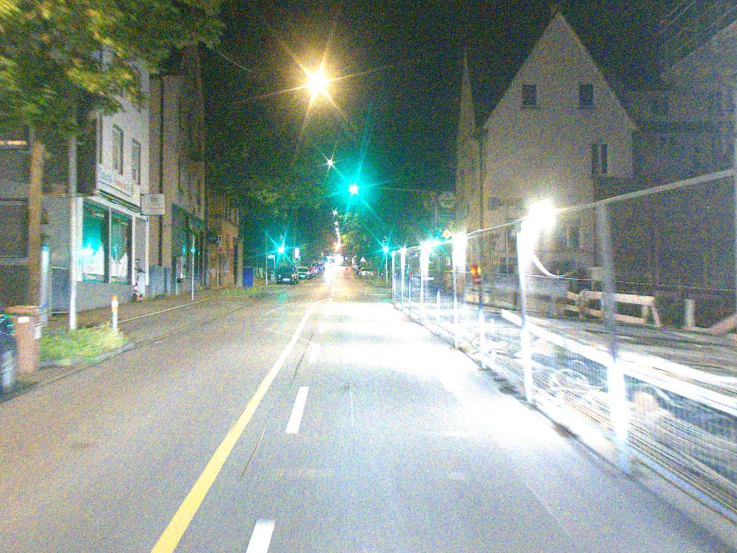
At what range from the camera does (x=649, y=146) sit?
44743mm

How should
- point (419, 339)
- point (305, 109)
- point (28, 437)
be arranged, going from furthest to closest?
point (305, 109), point (419, 339), point (28, 437)

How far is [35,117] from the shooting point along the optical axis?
49.9 feet

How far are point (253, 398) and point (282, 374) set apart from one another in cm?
249

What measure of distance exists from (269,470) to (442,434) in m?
2.17

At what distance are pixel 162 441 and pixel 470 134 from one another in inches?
1662

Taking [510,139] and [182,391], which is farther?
[510,139]

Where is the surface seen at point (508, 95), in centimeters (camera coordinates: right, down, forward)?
(650, -800, 4297)

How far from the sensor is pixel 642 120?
45.0 m

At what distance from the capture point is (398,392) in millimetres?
11300

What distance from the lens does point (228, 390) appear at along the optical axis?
1145cm

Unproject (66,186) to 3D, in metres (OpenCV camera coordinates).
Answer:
(-5.92, -1.67, 17.97)

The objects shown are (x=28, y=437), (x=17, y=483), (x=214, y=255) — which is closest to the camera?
(x=17, y=483)

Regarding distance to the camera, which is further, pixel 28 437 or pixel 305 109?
pixel 305 109

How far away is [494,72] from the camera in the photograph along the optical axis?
4728 centimetres

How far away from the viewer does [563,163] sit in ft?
141

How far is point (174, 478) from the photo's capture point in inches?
269

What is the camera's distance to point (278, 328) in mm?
22518

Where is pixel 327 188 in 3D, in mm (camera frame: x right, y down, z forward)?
(-2142, -4339, 47693)

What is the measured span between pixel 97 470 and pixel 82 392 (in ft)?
15.4

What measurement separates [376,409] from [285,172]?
38.9m

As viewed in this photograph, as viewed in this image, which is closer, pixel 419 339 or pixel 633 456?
pixel 633 456

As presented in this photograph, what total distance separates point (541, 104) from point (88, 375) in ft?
109
